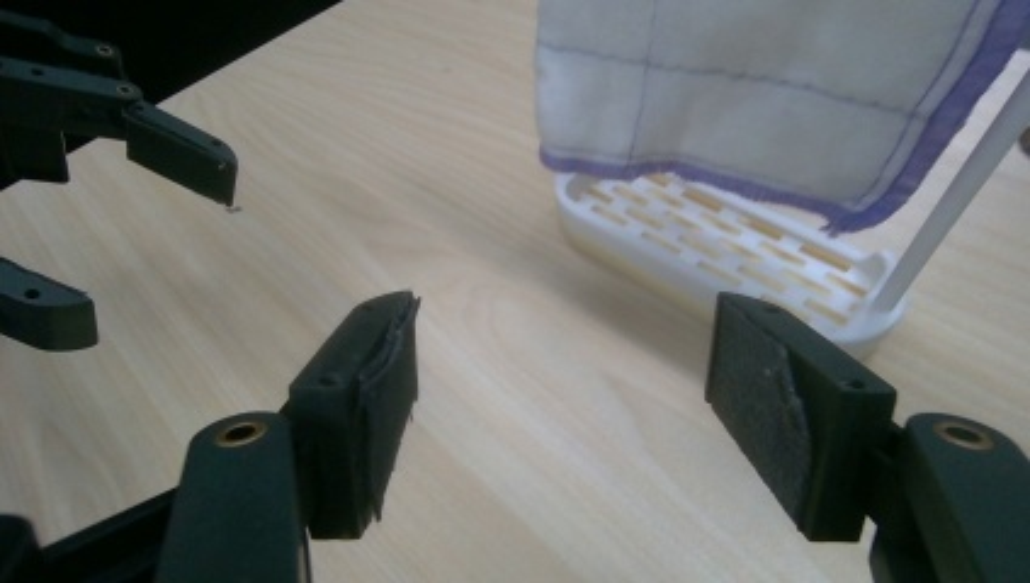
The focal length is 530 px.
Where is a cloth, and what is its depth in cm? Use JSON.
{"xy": [793, 100], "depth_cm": 15.9}
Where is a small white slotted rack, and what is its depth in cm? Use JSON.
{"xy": [695, 239], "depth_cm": 25.6}
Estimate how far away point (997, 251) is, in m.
0.242
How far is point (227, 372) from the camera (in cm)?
26.4
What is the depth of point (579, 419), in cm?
22.3
